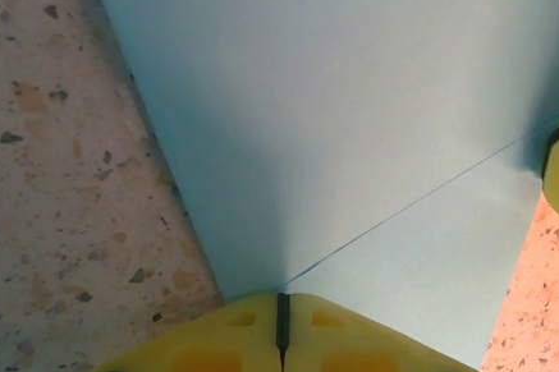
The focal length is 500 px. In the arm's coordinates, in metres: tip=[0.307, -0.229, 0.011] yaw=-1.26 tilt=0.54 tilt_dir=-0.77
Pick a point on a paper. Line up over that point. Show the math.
Paper: pixel (342, 7)
Where the gripper would land: (278, 313)
Error right in the image ≈ 0.012 m
Error up in the image ≈ 0.057 m
Image right, in the arm's axes = (cos(yaw), sin(yaw)) = (cos(-1.26), sin(-1.26)) = (0.306, -0.952)
Image up, in the arm's axes = (-sin(yaw), cos(yaw)) = (0.952, 0.306)
Move = error right × image right + error up × image up = 0.012 × (0.306, -0.952) + 0.057 × (0.952, 0.306) = (0.058, 0.006) m
Goal = tip + move = (0.307, -0.229) + (0.058, 0.006) = (0.365, -0.223) m
Length of the move = √(0.058² + 0.006²) = 0.058 m
Lined up before the move (within 0.02 m)? 0.058 ≥ 0.02, so no
